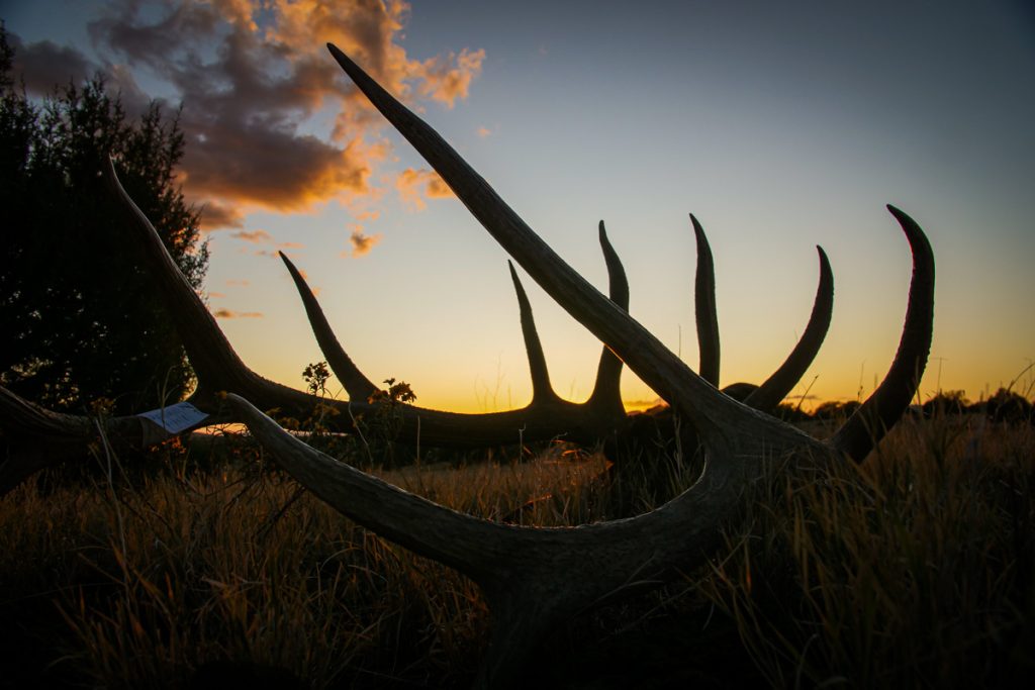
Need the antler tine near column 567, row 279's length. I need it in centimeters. about 42.1 centimetres
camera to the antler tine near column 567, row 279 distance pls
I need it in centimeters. about 51.3 centimetres
